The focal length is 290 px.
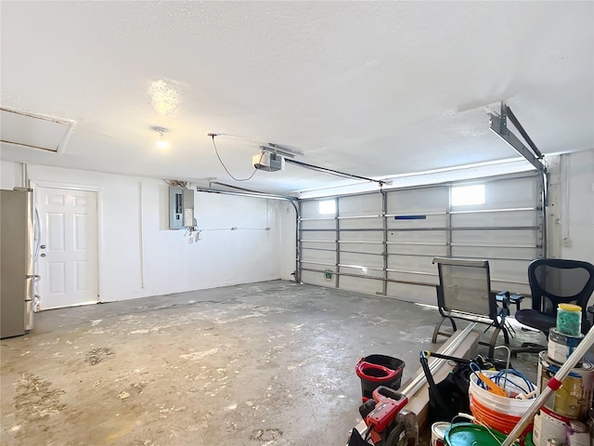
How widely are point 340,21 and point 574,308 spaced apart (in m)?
1.73

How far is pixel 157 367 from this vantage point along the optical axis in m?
2.72

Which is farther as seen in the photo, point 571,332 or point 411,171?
point 411,171

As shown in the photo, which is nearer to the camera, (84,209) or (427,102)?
(427,102)

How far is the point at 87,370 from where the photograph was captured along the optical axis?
8.75ft

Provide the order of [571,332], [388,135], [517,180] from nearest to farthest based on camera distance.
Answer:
[571,332] → [388,135] → [517,180]

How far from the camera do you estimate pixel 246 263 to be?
7.32 meters

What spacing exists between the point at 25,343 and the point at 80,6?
12.2 ft

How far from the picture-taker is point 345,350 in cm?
311

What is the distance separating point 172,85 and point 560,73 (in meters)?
2.63

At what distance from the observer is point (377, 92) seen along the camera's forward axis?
2172 mm

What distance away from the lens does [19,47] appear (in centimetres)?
164

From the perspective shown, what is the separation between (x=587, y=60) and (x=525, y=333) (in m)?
3.26

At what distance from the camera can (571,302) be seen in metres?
2.89

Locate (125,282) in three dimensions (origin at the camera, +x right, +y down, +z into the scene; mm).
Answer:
(-3201, 1102, 5426)

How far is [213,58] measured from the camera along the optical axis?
1729 mm

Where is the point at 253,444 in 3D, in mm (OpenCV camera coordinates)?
(-259, 1328, 1741)

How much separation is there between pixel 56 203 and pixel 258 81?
4673mm

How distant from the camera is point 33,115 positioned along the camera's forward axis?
2533 mm

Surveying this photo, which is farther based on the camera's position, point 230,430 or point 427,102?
point 427,102

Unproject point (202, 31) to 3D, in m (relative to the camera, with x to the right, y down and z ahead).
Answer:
(-0.49, -0.99, 1.50)

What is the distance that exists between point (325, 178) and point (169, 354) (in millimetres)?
4005

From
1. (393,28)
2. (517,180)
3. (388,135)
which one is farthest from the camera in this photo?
(517,180)
